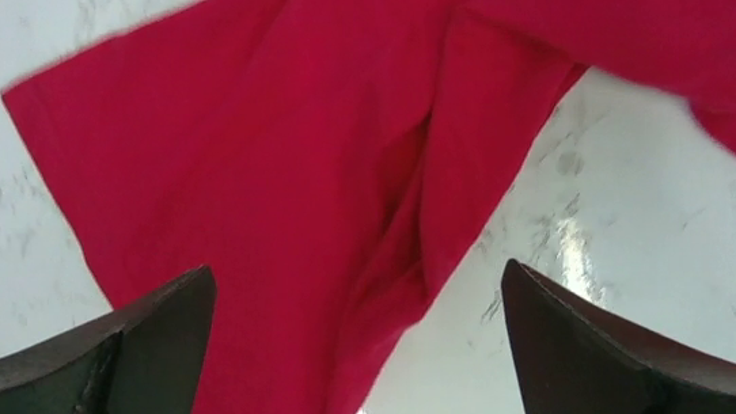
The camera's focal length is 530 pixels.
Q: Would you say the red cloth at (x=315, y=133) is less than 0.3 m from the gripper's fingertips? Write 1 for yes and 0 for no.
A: 1
